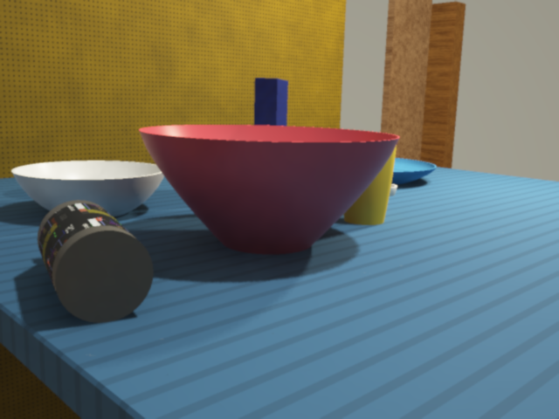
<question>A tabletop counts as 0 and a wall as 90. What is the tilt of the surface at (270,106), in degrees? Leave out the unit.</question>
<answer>90</answer>
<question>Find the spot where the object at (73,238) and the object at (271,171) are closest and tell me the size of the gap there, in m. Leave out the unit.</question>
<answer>0.065</answer>
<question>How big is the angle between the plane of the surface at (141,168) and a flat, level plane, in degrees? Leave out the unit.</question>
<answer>66</answer>
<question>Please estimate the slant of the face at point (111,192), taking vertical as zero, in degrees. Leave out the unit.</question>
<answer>31</answer>
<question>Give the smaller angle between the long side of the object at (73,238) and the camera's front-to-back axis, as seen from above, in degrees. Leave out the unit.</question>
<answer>28</answer>
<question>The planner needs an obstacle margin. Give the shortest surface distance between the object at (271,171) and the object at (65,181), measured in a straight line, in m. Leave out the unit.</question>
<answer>0.058</answer>
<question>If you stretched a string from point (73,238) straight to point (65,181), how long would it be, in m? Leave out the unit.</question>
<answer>0.275</answer>
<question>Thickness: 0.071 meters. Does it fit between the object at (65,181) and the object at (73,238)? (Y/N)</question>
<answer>Y.</answer>
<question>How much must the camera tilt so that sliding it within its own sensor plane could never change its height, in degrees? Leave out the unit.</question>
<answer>79</answer>
